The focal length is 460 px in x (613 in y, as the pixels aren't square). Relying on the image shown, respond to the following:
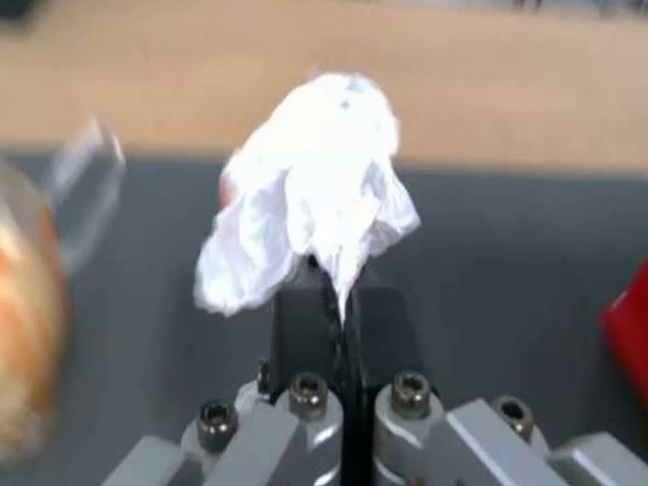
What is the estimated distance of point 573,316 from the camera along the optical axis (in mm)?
286

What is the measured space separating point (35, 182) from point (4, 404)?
0.164m

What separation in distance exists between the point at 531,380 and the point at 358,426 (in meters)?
0.178

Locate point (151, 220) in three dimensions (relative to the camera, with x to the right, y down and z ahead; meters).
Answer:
(-0.110, -0.011, 0.281)

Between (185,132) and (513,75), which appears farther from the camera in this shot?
(513,75)

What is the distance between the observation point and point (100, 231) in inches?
10.53

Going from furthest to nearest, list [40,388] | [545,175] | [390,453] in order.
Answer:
[545,175] → [40,388] → [390,453]

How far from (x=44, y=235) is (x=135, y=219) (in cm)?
8.5

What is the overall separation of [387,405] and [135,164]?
10.85 inches

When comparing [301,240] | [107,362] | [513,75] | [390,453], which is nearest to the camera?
[390,453]

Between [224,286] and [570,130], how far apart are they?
41.6 cm

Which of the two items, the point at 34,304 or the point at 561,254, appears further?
the point at 561,254

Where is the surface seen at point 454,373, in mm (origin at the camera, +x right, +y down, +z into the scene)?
(67, 51, 241)

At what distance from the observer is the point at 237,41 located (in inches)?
18.20

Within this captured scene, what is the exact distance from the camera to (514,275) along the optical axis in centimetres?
30.1

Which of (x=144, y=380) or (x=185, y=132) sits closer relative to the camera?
(x=144, y=380)

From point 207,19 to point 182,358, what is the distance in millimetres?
333

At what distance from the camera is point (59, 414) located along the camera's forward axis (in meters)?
0.186

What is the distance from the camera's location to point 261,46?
1.521 feet

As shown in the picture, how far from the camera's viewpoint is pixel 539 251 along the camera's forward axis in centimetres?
32.3

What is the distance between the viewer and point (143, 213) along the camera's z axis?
28.5 centimetres

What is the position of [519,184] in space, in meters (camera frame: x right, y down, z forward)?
(0.152, -0.034, 0.373)

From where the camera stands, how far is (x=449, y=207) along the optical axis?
338mm
